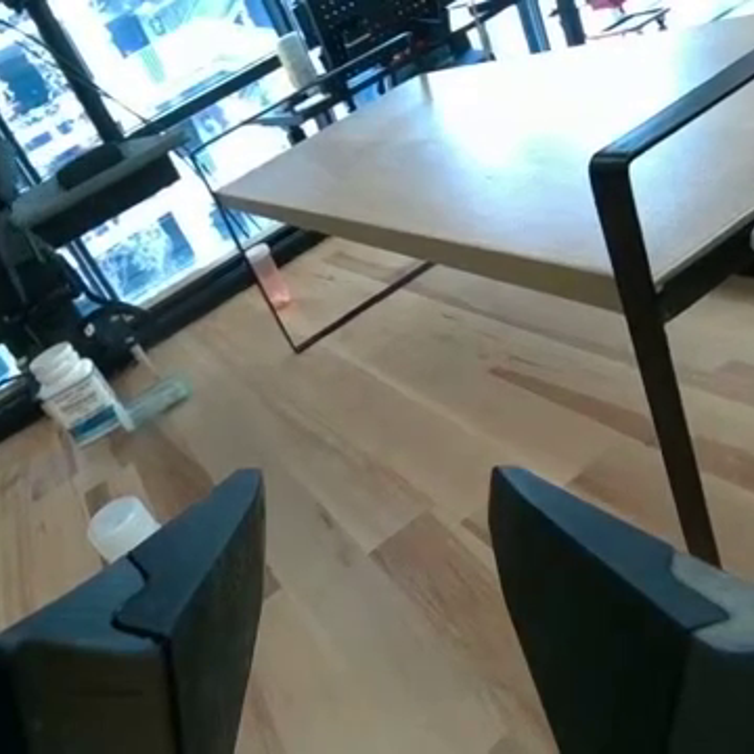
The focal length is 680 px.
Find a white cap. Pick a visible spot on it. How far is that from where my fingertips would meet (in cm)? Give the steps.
Where the fingertips would meet: pixel (390, 494), depth ≈ 10.9 cm
White cap: pixel (126, 524), depth ≈ 35.0 cm
Ahead = object depth - fingertip depth = 35.0 - 10.9 = 24.1 cm
Right of the fingertips ≈ -11.3 cm
Down from the fingertips ≈ 5.7 cm
Straight-line distance = √(ahead² + right² + down²) = √(24.1² + (-11.3)² + 5.7²) = 27.2 cm
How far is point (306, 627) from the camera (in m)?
0.323
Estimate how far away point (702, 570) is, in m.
0.070
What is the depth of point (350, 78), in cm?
236.9
